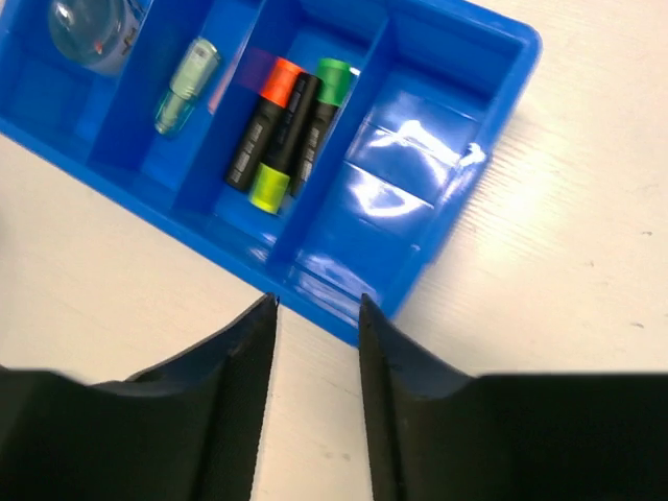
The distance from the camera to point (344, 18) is 0.289 m.
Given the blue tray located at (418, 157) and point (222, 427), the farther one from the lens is the blue tray located at (418, 157).
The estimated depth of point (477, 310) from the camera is 0.302 m.
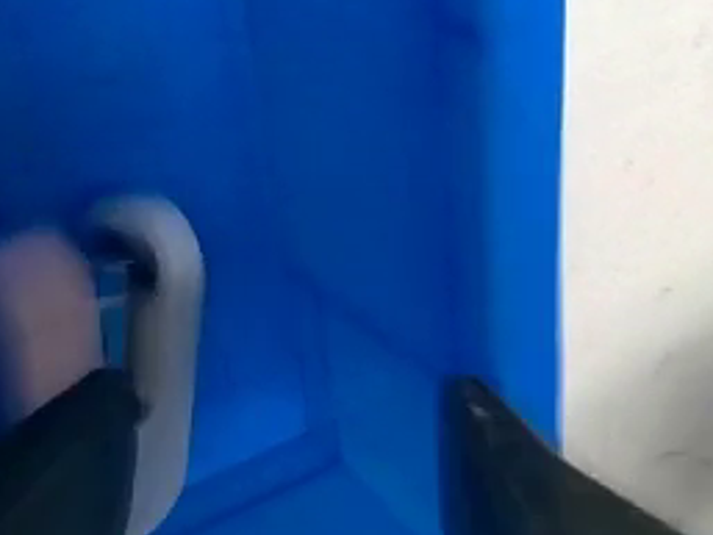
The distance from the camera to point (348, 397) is 0.232 m.
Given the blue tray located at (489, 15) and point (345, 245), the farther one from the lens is point (345, 245).
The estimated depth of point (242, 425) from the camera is 0.253 m.
